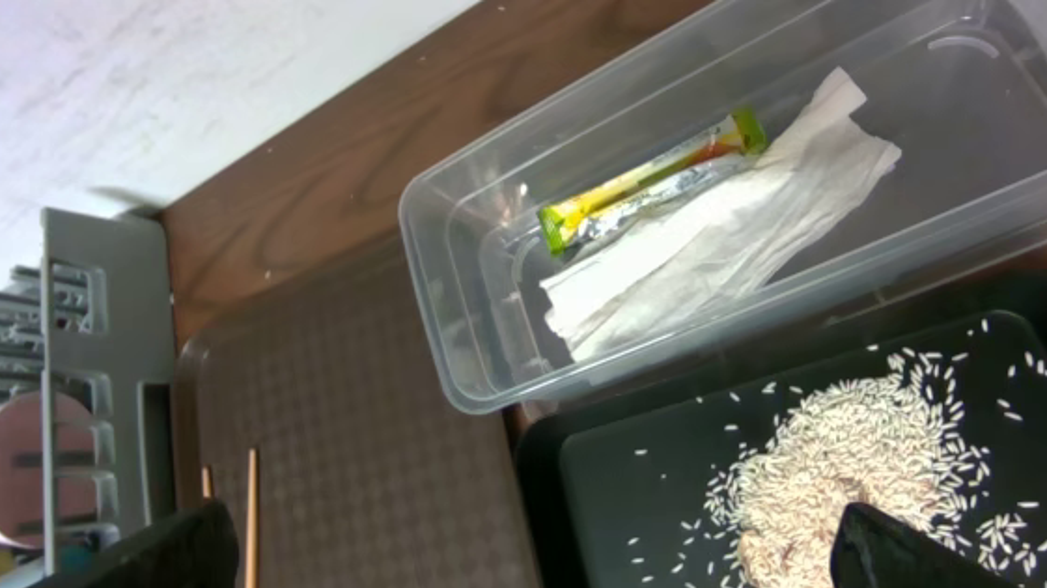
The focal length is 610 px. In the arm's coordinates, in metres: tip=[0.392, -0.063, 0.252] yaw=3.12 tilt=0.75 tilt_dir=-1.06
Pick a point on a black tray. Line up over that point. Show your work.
Black tray: pixel (1044, 316)
Spot straight below the gripper: (736, 488)
Offset right in the image ≈ 0.142 m
Offset up in the image ≈ 0.080 m
Image right, in the arm's axes = (cos(yaw), sin(yaw)) = (cos(3.12), sin(3.12)) = (-1.000, 0.022)
Image up, in the arm's axes = (-sin(yaw), cos(yaw)) = (-0.022, -1.000)
Move = offset right × image right + offset up × image up = 0.142 × (-1.000, 0.022) + 0.080 × (-0.022, -1.000) = (-0.144, -0.077) m
Goal = tip + move = (0.392, -0.063) + (-0.144, -0.077) = (0.248, -0.140) m
Distance to move = √((-0.144)² + (-0.077)²) = 0.163 m
Lined up already (within 0.02 m)? 0.163 ≥ 0.02, so no
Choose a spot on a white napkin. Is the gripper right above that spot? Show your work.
White napkin: pixel (695, 258)
Spot straight below the gripper: (736, 488)
Offset right in the image ≈ -0.013 m
Offset up in the image ≈ 0.126 m
Image right, in the arm's axes = (cos(yaw), sin(yaw)) = (cos(3.12), sin(3.12)) = (-1.000, 0.022)
Image up, in the arm's axes = (-sin(yaw), cos(yaw)) = (-0.022, -1.000)
Move = offset right × image right + offset up × image up = -0.013 × (-1.000, 0.022) + 0.126 × (-0.022, -1.000) = (0.010, -0.126) m
Goal = tip + move = (0.392, -0.063) + (0.010, -0.126) = (0.402, -0.189) m
Distance to move = √(0.010² + (-0.126)²) = 0.126 m
Lined up (within 0.02 m)? 0.126 ≥ 0.02, so no
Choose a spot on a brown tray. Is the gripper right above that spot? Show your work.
Brown tray: pixel (396, 570)
Spot straight below the gripper: (736, 488)
Offset right in the image ≈ -0.217 m
Offset up in the image ≈ -0.059 m
Image right, in the arm's axes = (cos(yaw), sin(yaw)) = (cos(3.12), sin(3.12)) = (-1.000, 0.022)
Image up, in the arm's axes = (-sin(yaw), cos(yaw)) = (-0.022, -1.000)
Move = offset right × image right + offset up × image up = -0.217 × (-1.000, 0.022) + (-0.059) × (-0.022, -1.000) = (0.218, 0.054) m
Goal = tip + move = (0.392, -0.063) + (0.218, 0.054) = (0.610, -0.009) m
Distance to move = √(0.218² + 0.054²) = 0.225 m
Lined up (within 0.02 m)? 0.225 ≥ 0.02, so no
